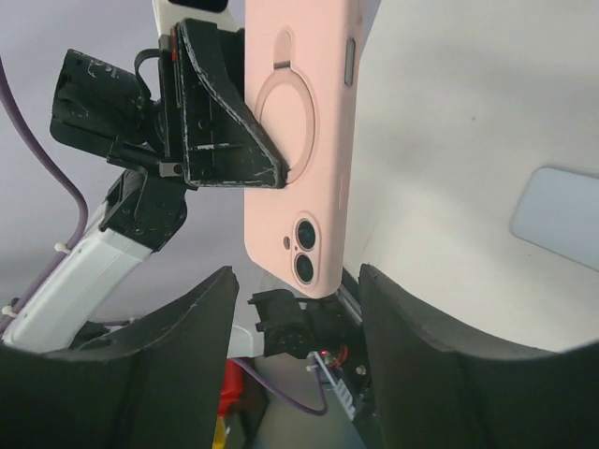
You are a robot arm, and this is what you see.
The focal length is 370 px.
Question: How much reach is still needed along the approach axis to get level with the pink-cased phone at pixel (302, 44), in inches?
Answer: 3.3

